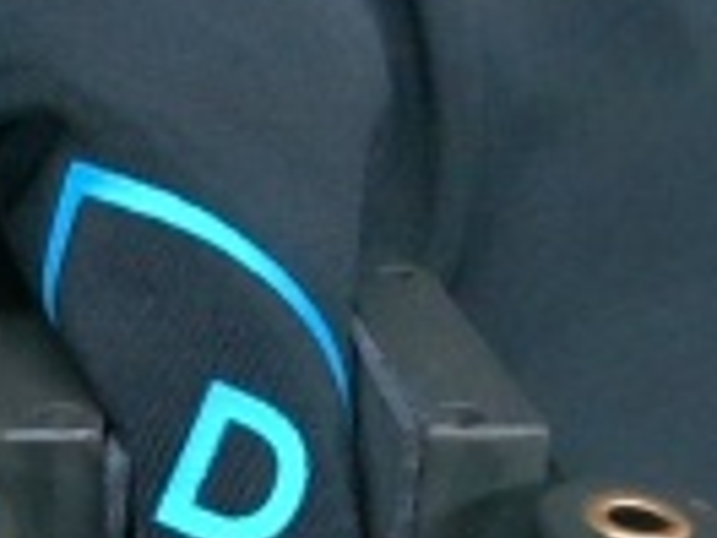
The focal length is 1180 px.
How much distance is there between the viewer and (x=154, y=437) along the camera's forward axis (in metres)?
0.082

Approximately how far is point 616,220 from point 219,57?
0.064 metres

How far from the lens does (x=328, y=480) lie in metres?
0.084

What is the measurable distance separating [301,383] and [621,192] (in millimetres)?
70

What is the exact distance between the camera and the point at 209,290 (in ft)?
0.278

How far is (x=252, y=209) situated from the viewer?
9.0 centimetres

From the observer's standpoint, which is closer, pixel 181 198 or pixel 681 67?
pixel 181 198

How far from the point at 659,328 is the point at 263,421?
73 mm

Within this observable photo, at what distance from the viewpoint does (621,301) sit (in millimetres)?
144

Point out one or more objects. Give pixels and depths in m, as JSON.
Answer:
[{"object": "garment", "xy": [659, 95], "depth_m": 0.146}]

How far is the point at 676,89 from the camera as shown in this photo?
5.76 inches

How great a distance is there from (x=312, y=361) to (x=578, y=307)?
0.064 m

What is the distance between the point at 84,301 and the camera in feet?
0.276

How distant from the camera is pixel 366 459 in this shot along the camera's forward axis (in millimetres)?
87

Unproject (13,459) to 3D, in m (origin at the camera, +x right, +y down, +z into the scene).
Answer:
(-0.023, 0.013, 0.077)

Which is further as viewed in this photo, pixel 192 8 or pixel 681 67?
pixel 681 67

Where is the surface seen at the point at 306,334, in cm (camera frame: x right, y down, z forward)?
(-0.4, 0.5, 8.7)
